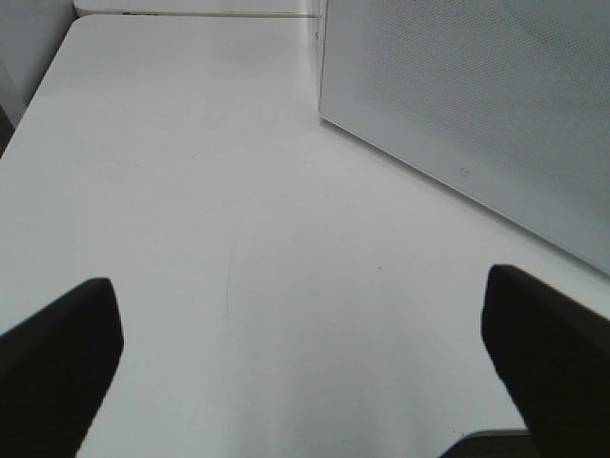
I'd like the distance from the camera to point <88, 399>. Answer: 10.4 centimeters
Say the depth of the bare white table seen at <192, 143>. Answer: 53.7 centimeters
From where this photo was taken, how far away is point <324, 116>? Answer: 55.1 centimeters
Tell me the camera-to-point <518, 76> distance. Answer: 36.2 centimeters
